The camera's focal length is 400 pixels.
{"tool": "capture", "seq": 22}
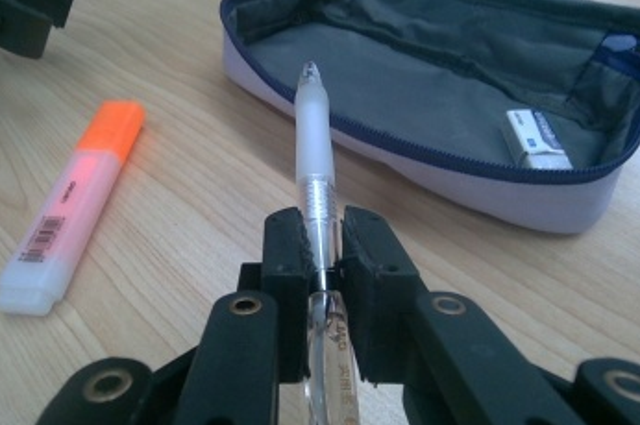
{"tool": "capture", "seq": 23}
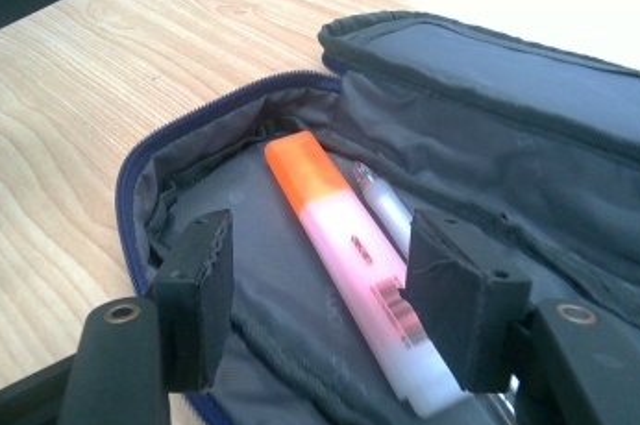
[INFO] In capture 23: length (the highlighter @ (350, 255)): 12 cm.
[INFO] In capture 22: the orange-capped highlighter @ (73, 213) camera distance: 17 cm.
